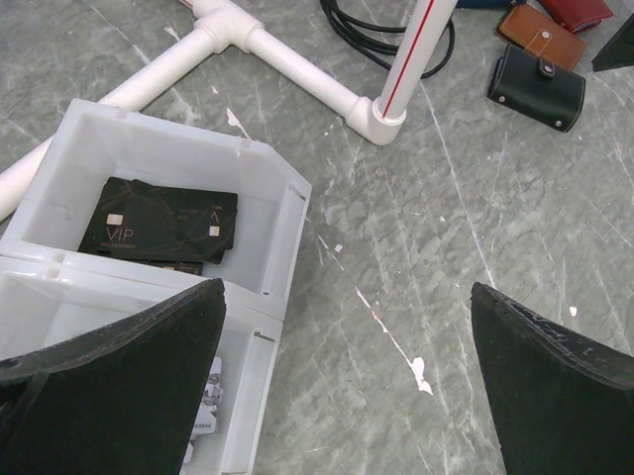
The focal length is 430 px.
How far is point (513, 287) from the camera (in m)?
0.420
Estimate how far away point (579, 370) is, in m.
0.076
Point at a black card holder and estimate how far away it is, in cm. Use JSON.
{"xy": [535, 88], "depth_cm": 48.5}
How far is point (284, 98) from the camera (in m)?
0.435
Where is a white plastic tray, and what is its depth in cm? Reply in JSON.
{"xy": [112, 142], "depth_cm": 32.9}
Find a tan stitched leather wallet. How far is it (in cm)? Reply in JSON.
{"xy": [526, 29], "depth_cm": 52.7}
